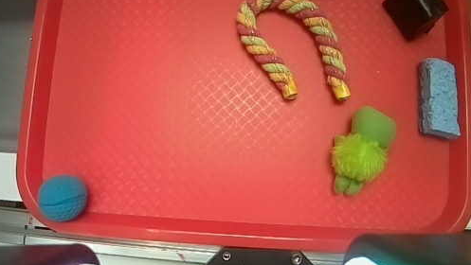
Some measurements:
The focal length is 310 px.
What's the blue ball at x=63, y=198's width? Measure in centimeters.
4.0cm

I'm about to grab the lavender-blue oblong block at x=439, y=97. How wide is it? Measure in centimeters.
3.1cm

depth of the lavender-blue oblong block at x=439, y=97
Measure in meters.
0.263m

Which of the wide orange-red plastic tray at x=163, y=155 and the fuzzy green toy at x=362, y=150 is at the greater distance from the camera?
the wide orange-red plastic tray

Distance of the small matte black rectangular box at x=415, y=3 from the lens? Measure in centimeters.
25.4cm

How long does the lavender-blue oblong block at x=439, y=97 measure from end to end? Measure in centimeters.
7.2cm

